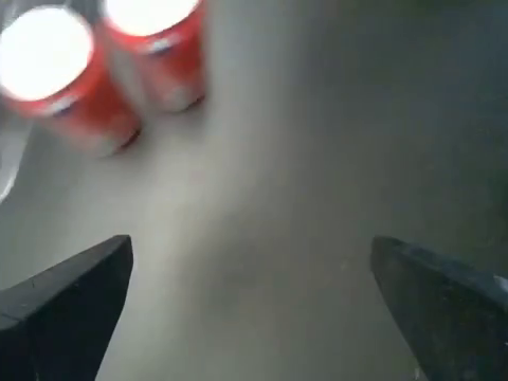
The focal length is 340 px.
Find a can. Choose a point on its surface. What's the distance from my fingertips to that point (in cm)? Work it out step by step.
Where the fingertips would meet: pixel (256, 254), depth ≈ 11.0 cm
Can: pixel (51, 78), depth ≈ 20.6 cm
Forward = object depth − fingertip depth = 20.6 − 11.0 = 9.6 cm
Right of the fingertips ≈ -11.5 cm
Down from the fingertips ≈ -8.9 cm
Total distance = √(forward² + right² + down²) = √(9.6² + (-11.5)² + (-8.9)²) = 17.4 cm
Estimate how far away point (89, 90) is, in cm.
22.2
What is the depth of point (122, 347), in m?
0.303
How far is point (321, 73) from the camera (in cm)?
33.6
